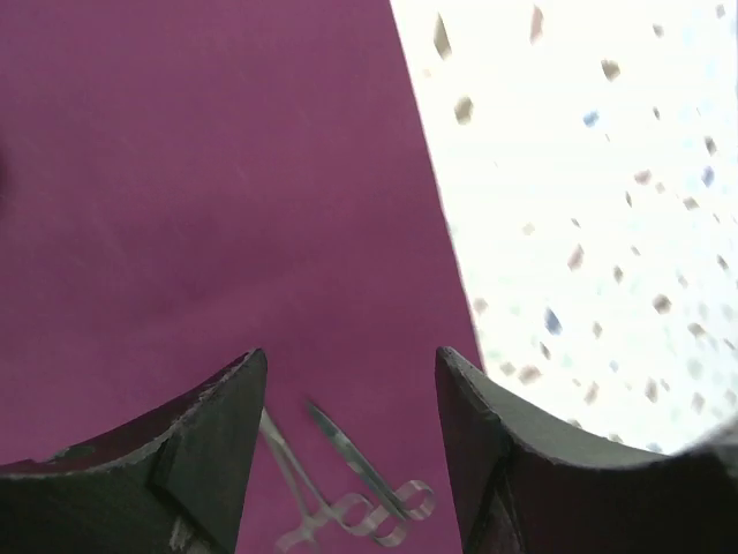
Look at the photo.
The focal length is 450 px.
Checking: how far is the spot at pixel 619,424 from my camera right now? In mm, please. The depth is 395 mm.
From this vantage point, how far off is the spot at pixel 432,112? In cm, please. That's 28.1 cm.
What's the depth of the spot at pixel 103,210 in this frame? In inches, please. Roughly 8.7 in from the viewpoint.
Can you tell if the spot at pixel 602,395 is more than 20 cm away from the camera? Yes
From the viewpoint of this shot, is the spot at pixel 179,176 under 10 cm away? No
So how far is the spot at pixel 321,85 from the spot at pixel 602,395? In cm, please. Roughly 33.1 cm in a straight line.
